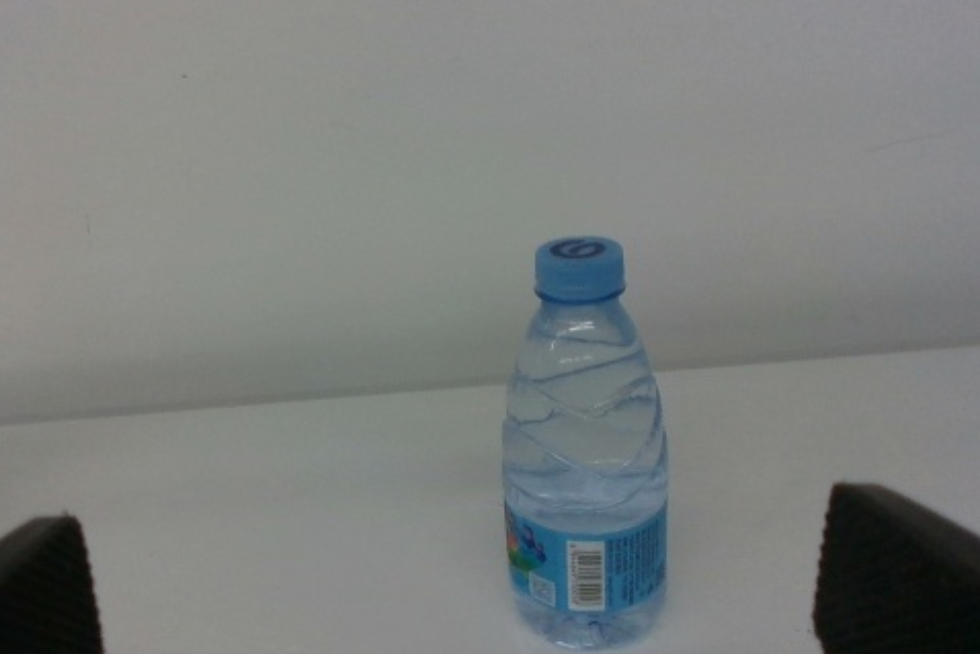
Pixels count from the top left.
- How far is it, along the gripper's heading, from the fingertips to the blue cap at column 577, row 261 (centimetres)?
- Around 20.3 centimetres.
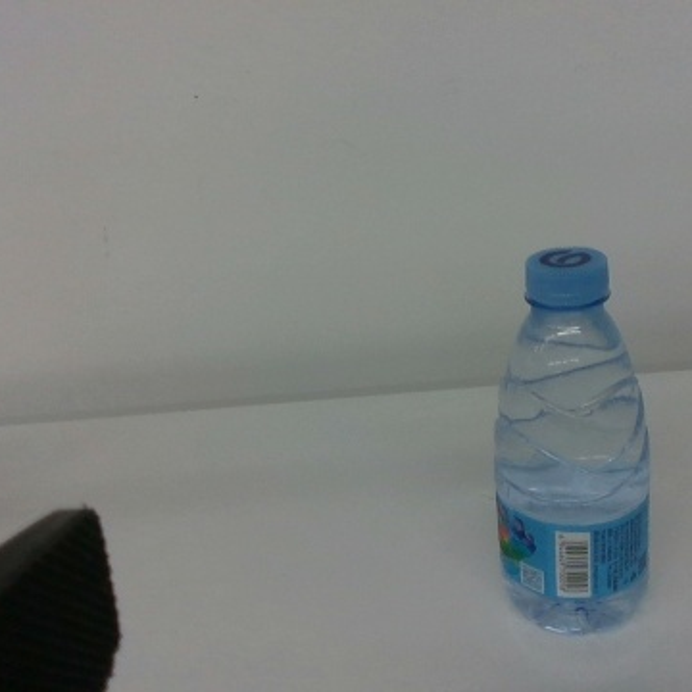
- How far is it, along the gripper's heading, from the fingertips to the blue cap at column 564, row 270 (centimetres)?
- Around 20.4 centimetres.
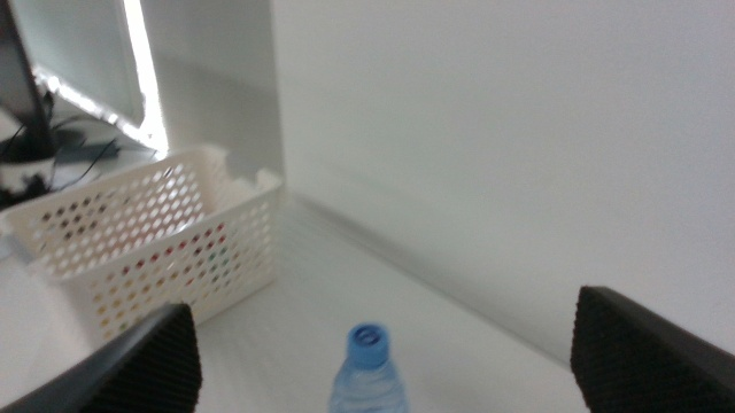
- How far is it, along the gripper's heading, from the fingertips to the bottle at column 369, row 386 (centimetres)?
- Around 21.9 centimetres.
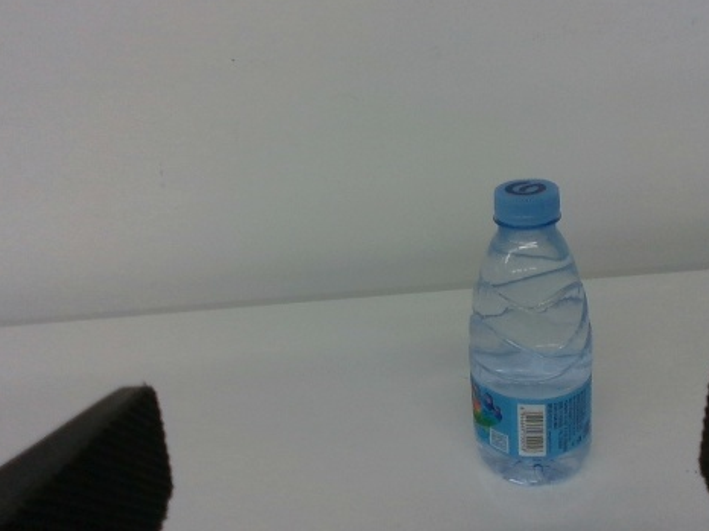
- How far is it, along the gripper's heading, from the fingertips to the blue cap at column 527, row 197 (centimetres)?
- Around 20.0 centimetres.
